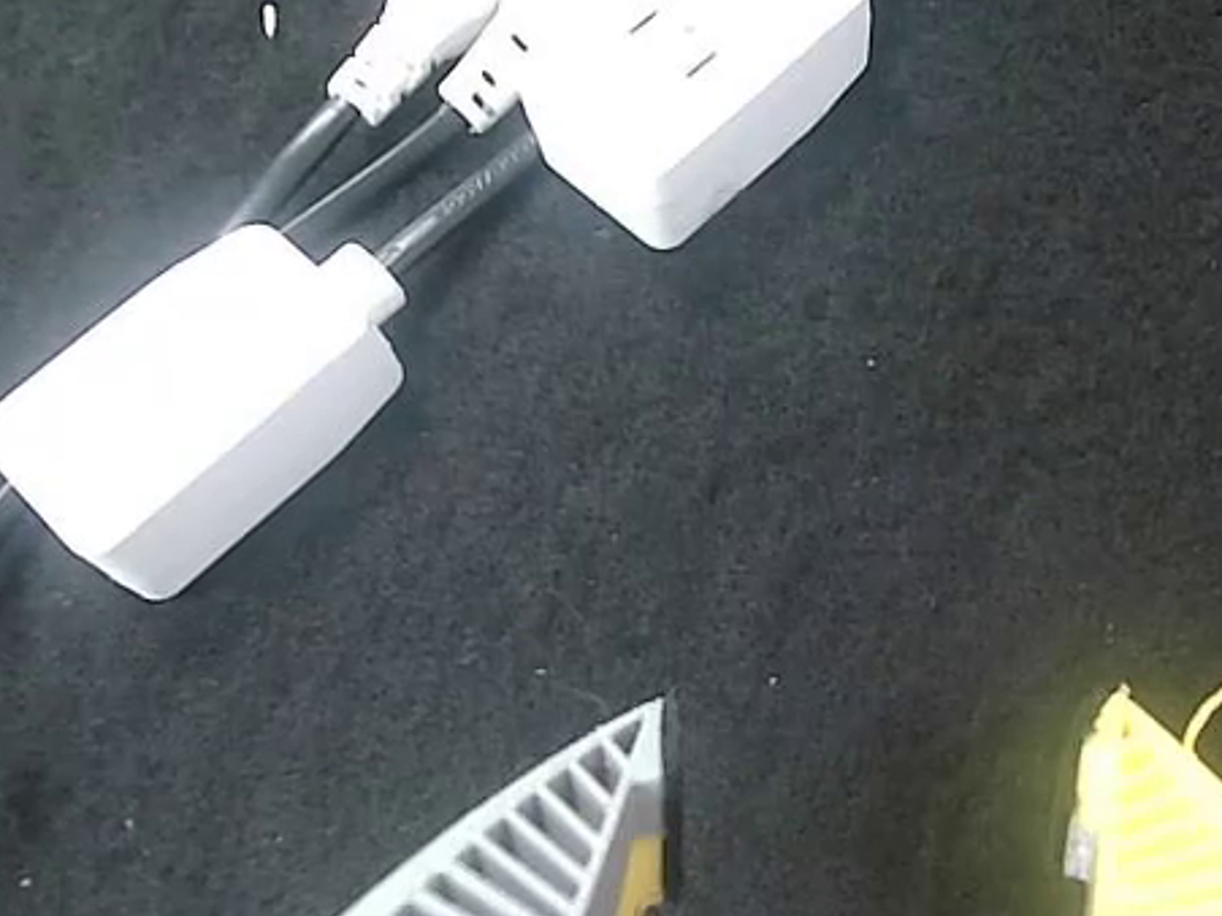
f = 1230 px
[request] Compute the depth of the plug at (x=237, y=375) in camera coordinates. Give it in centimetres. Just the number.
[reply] 16.7
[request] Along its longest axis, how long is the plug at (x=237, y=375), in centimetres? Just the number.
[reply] 5.8
